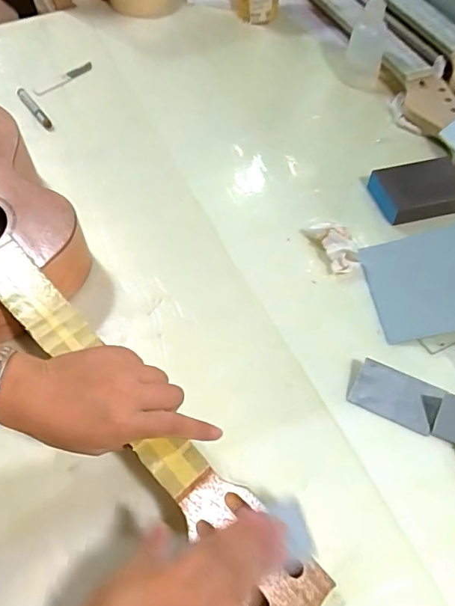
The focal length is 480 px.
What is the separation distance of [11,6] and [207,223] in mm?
837

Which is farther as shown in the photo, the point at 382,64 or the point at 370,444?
the point at 382,64

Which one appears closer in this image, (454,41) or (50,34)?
(454,41)

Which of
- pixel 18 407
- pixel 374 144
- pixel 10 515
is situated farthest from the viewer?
pixel 374 144

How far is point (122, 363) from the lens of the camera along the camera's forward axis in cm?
36.3

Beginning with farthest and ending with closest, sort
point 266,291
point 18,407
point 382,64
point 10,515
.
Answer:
1. point 382,64
2. point 266,291
3. point 10,515
4. point 18,407

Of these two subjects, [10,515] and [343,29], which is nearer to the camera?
[10,515]

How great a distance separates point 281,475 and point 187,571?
119 mm

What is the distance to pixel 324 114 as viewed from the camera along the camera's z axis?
698mm

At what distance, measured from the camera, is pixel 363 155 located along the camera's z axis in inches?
24.62

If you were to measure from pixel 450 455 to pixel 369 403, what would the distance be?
7.8 cm

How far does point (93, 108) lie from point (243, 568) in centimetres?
62.4

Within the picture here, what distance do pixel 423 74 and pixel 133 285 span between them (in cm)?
49.0

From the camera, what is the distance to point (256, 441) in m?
0.41

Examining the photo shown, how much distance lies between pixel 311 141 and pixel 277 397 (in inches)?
15.16

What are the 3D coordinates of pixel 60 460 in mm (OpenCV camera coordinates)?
(-143, 135, 403)

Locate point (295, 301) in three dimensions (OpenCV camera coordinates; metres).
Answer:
(0.070, -0.001, 0.499)

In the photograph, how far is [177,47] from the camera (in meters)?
0.79

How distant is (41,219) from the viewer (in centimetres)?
47.2

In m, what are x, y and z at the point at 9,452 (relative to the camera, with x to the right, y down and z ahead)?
(-0.190, 0.130, 0.410)

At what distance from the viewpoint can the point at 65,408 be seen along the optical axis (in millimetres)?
341

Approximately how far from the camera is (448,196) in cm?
54.0

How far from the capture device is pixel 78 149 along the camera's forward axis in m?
0.65
